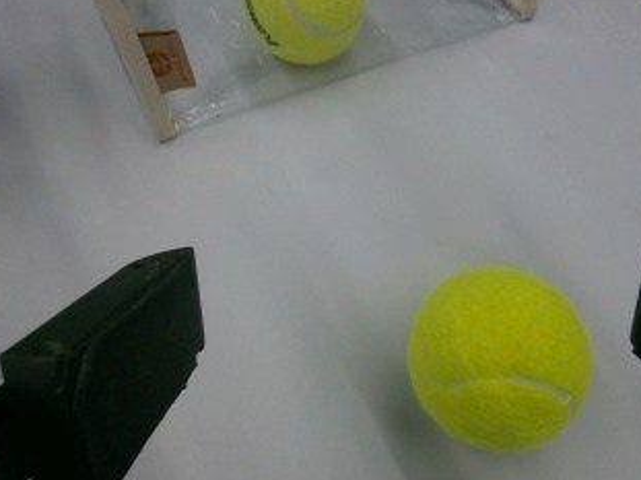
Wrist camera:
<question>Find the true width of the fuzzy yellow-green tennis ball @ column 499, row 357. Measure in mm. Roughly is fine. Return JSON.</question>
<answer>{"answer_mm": 62}</answer>
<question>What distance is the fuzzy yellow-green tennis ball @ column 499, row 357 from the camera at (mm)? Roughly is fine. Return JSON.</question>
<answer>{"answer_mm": 142}</answer>
